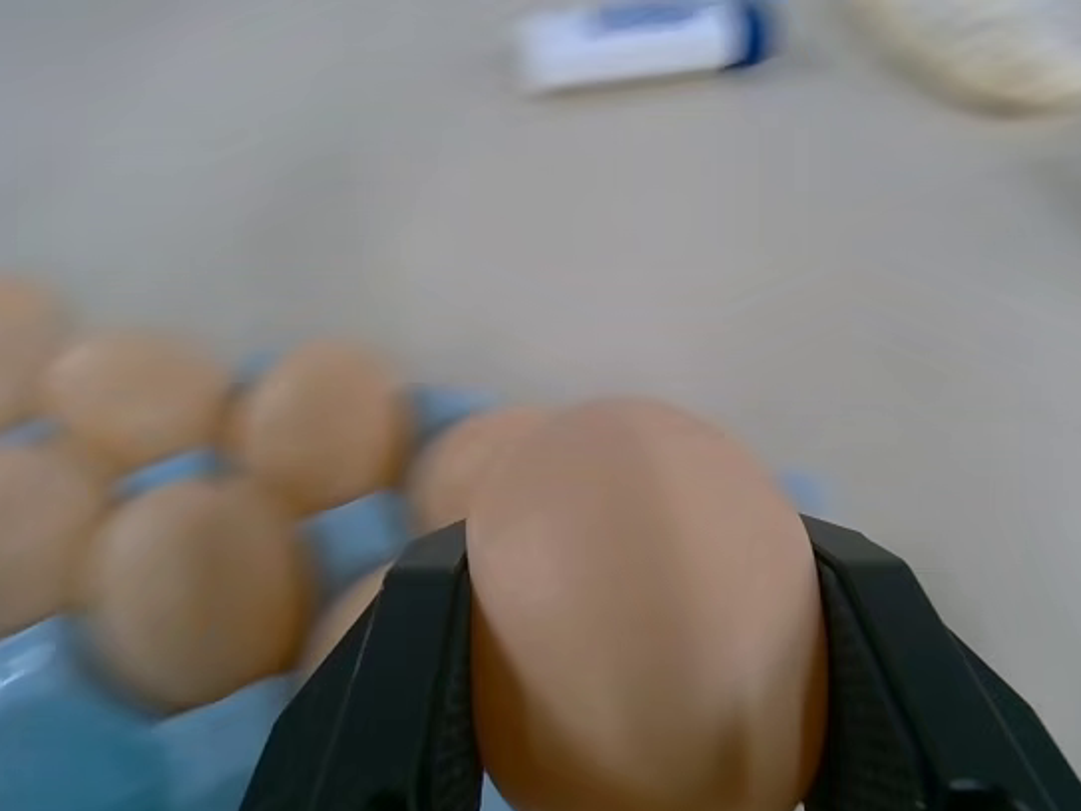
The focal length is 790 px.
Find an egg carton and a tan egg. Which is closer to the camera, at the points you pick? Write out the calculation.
Egg carton: at (100, 806), depth ~ 14.3 cm
Tan egg: at (651, 646), depth ~ 6.8 cm
Depths: 6.8 < 14.3
Closer: tan egg
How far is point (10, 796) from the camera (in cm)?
14.0
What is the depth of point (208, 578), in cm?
14.7
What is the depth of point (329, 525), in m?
0.169
